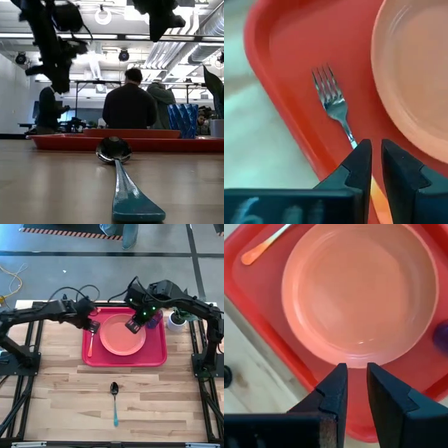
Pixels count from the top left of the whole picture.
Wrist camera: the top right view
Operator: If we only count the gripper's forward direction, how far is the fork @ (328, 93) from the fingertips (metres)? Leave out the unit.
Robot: 0.133
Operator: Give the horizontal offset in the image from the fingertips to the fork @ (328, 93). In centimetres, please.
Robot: 4.7 left
